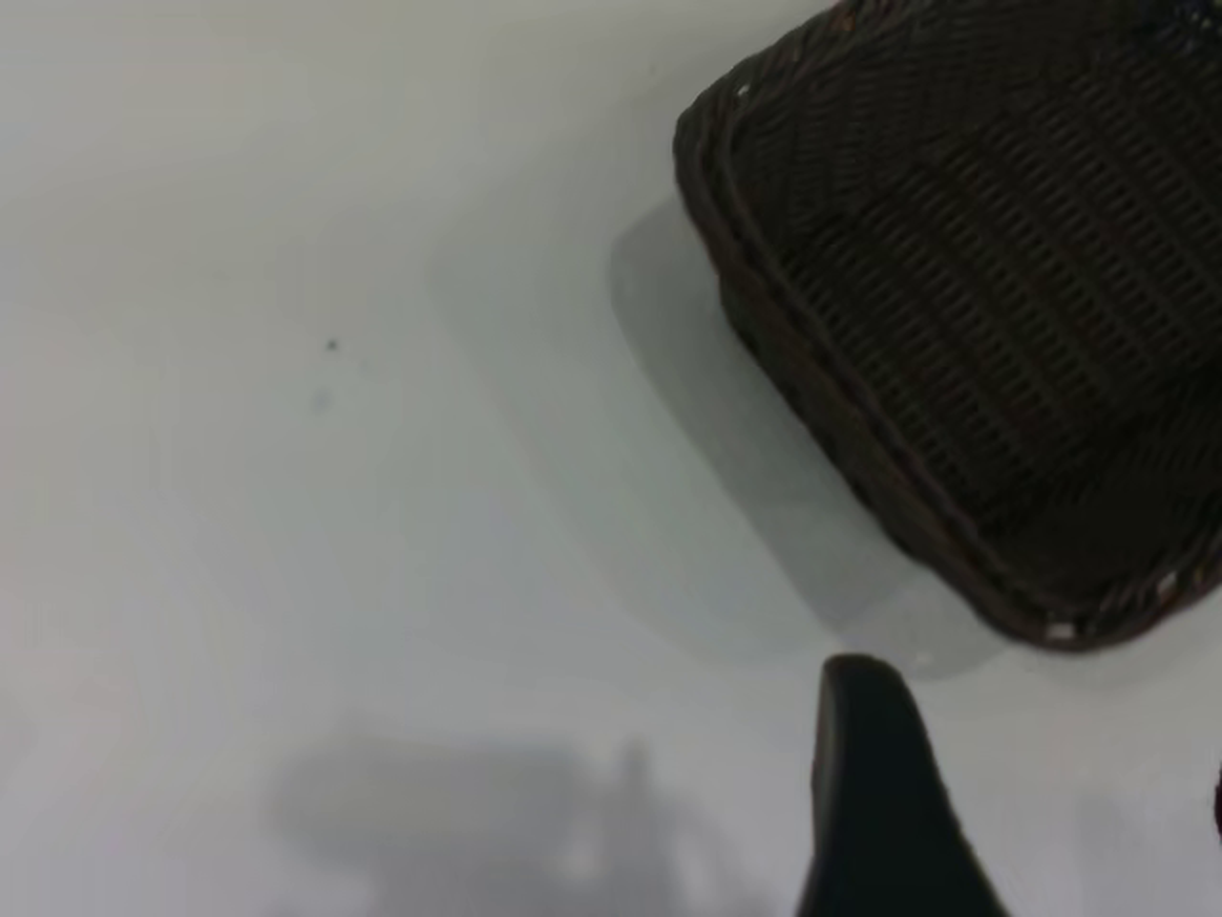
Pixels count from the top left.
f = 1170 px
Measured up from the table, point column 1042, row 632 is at 3.9 inches.
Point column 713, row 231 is 3.8 inches above the table.
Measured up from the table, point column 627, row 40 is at 0.0 inches.
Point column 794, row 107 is 3.2 inches above the table.
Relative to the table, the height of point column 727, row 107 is 3.8 inches.
